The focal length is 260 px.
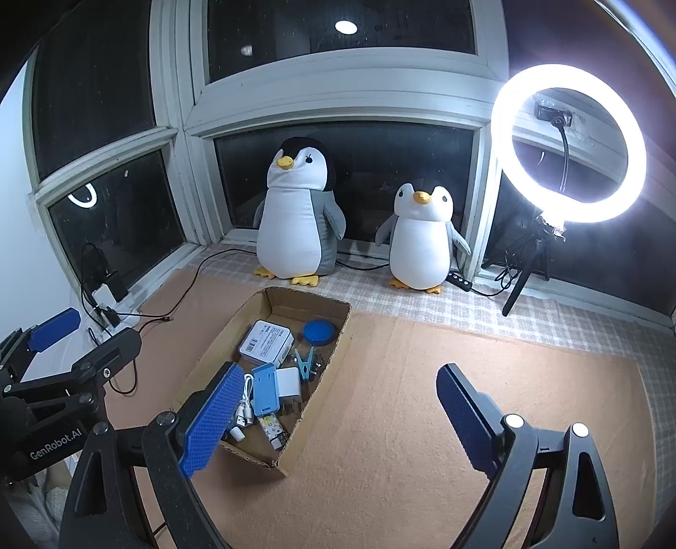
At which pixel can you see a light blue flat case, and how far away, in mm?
(265, 390), 322 mm

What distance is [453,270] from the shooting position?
543mm

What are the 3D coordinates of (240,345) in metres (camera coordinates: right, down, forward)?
(-0.155, 0.081, 0.384)

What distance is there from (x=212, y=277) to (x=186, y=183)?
0.953ft

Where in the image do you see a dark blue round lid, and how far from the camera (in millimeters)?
(318,332), 409 millimeters

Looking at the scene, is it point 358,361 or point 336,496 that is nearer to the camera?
point 336,496

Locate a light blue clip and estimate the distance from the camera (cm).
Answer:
(306, 365), 36.5 cm

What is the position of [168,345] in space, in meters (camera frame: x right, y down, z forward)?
(-0.332, 0.101, 0.421)

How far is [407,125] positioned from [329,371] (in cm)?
46.1

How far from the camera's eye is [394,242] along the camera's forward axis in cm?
47.9

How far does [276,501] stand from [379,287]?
424mm

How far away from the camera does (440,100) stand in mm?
320

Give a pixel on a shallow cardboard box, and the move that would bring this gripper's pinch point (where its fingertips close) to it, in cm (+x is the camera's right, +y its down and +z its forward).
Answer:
(211, 350), offset (-18.7, 4.7, 21.3)

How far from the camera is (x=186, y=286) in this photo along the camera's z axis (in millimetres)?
563

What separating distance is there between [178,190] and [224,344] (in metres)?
0.51

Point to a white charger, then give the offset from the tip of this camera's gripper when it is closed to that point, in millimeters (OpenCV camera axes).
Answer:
(290, 380), offset (-68, 81, 207)

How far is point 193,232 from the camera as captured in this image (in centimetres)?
68.1

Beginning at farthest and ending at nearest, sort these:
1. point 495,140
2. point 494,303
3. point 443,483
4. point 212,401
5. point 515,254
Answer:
1. point 494,303
2. point 515,254
3. point 495,140
4. point 443,483
5. point 212,401

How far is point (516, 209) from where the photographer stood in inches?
16.46

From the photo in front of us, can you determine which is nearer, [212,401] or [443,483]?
[212,401]

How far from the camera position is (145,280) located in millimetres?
560

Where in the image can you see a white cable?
(245, 408)

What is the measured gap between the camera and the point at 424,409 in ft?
1.04
